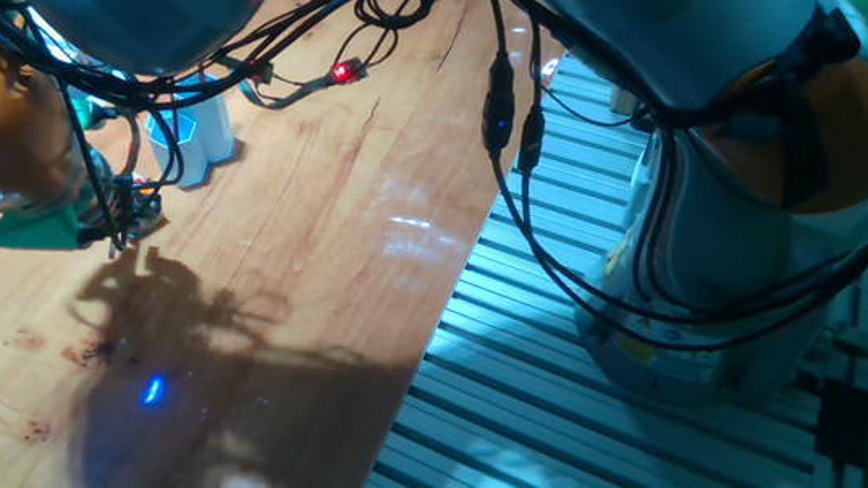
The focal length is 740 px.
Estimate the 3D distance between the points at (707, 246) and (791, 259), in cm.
7.3
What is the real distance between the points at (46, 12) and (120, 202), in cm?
35.1
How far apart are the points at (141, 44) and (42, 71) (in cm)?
13.7
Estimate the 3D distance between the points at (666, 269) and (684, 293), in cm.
2.7
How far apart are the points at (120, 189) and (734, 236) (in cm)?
59.1
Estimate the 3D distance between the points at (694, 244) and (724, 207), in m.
0.042
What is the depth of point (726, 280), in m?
0.652
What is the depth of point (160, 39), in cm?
44.9
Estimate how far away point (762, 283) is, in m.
0.648
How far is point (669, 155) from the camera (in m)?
0.671
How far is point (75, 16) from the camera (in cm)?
43.6
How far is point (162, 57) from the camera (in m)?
0.463
